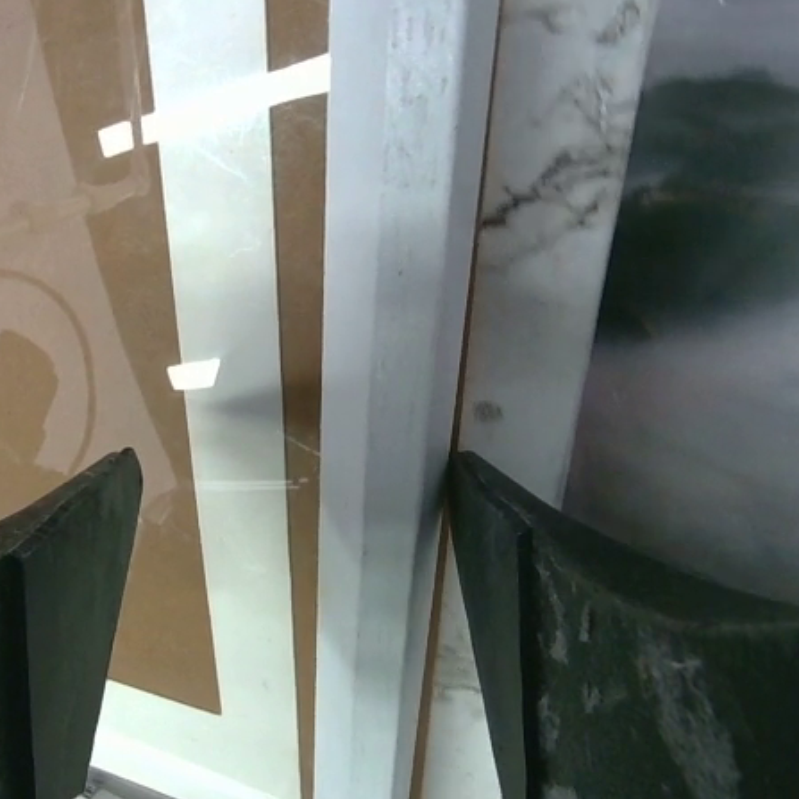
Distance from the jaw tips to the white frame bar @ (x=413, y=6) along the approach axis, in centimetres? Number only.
3.6
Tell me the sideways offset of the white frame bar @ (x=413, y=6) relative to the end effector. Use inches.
0.8 to the right
